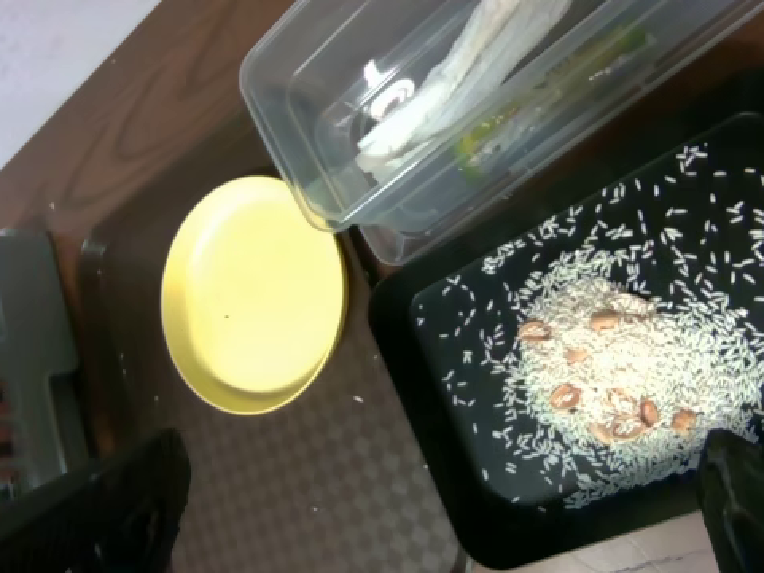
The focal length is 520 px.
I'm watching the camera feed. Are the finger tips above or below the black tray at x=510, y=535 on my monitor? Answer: above
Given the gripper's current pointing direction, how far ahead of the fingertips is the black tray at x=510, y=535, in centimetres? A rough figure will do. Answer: 15 cm
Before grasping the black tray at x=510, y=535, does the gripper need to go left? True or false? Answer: false
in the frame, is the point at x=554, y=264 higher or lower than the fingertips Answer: higher
